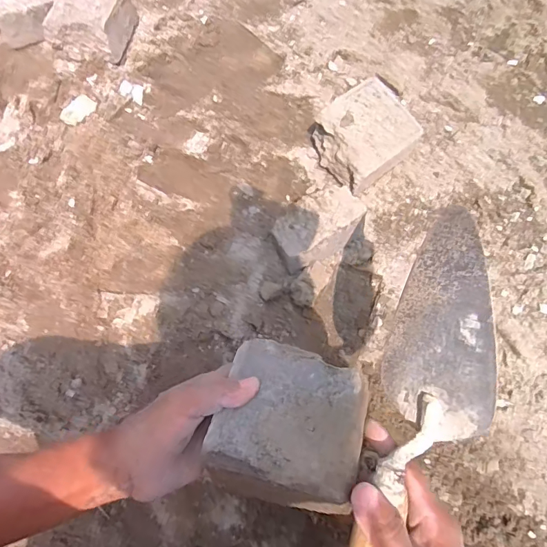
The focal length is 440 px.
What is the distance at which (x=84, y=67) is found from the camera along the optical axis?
69.3cm

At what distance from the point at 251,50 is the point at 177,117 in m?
0.163

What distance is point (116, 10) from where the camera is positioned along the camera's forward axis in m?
0.667

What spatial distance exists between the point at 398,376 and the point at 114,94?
1.956 feet

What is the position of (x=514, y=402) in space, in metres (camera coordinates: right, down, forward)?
(0.267, 0.143, 0.483)

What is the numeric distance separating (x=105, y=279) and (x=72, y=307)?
5.4 cm

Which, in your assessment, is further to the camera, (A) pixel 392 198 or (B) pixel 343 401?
(A) pixel 392 198

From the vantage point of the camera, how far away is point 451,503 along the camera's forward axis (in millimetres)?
430

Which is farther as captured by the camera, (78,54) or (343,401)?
(78,54)

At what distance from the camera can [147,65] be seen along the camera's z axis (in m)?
0.695

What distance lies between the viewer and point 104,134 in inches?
25.62

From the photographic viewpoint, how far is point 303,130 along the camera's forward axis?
25.07 inches

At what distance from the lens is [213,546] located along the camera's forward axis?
45.4cm

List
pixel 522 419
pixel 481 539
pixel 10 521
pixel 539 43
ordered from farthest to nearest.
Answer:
pixel 539 43, pixel 522 419, pixel 481 539, pixel 10 521

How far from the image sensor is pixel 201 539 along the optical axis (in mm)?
456

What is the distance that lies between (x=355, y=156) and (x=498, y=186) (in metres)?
0.201

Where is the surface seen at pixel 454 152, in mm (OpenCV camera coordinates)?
(247, -165, 603)

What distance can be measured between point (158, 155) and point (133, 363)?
302 millimetres

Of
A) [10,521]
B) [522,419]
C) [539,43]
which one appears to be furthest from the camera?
[539,43]

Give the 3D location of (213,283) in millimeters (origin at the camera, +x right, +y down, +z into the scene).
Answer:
(-77, 13, 554)

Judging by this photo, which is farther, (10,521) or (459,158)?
(459,158)

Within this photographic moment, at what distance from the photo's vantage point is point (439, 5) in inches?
26.81

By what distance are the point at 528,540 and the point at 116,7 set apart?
0.861 meters
